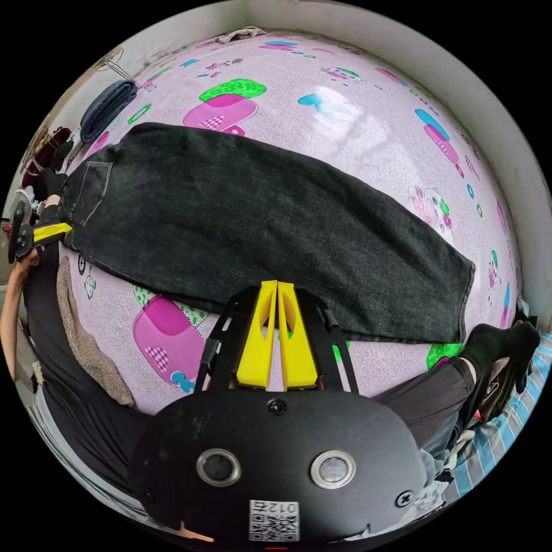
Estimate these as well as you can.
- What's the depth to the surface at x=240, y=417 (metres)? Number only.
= 0.040
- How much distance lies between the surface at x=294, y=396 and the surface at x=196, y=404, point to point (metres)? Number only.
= 0.034
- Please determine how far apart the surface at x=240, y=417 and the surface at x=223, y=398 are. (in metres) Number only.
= 0.009
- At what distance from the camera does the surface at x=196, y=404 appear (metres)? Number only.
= 0.042
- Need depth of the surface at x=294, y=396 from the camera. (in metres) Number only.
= 0.047
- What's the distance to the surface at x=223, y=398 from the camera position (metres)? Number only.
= 0.045
